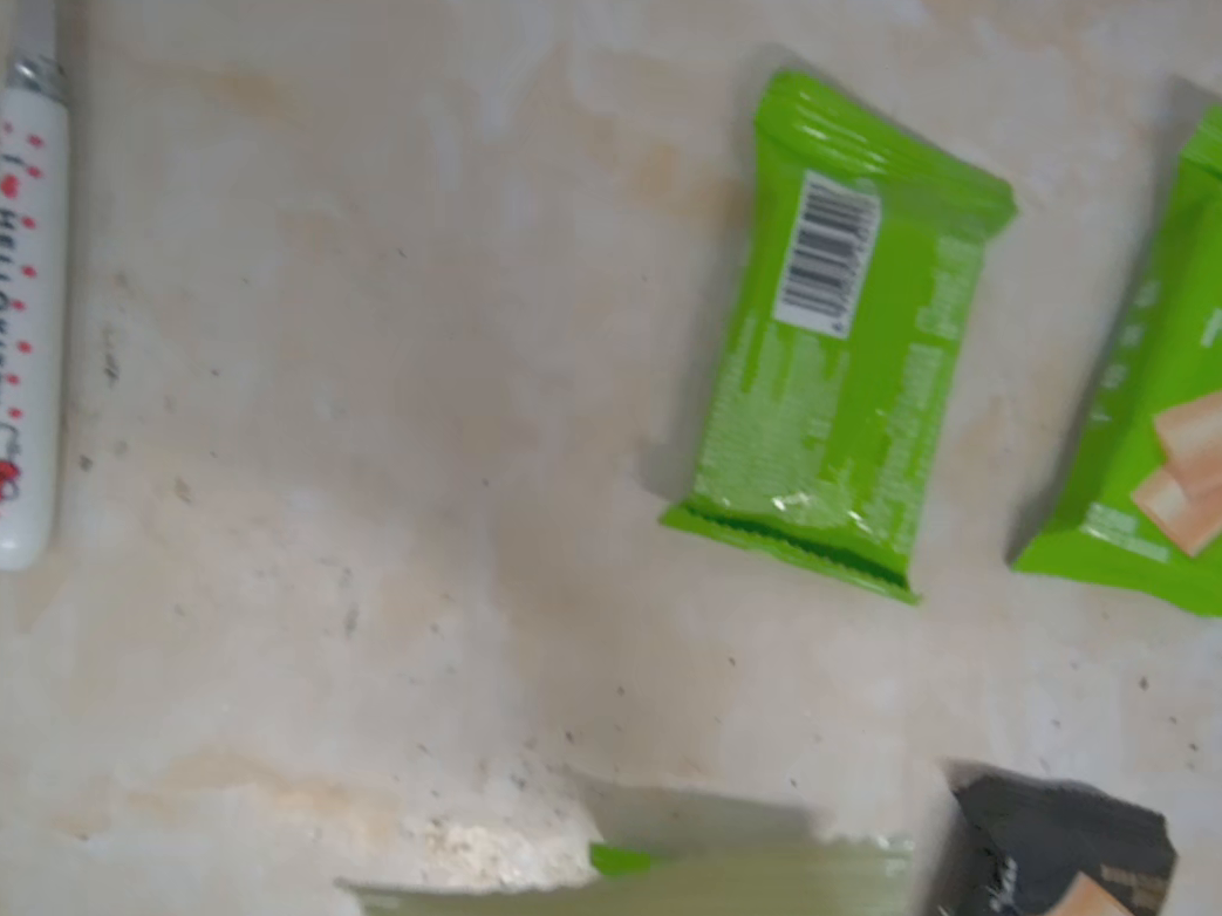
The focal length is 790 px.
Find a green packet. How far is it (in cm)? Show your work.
Pixel: (875, 218)
Endpoints: (736, 306), (955, 362)
Size in pixels = √((955 - 736)² + (362 - 306)²) = 226 px
Real size ≈ 4.3 cm
Depth = focal length × real size / size in pixels = 790 × 4.3 / 226 = 15.0 cm
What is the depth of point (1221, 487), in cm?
15.9
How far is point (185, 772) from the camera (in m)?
0.168
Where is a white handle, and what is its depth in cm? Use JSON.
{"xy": [8, 467], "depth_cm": 14.7}
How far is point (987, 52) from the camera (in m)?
0.155
